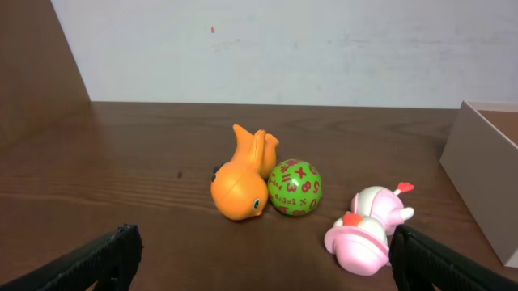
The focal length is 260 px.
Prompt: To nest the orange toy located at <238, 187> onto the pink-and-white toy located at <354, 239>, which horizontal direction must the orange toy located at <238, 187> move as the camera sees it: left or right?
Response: right

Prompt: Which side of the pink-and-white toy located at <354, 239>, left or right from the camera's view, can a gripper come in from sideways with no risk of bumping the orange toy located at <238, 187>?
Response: right

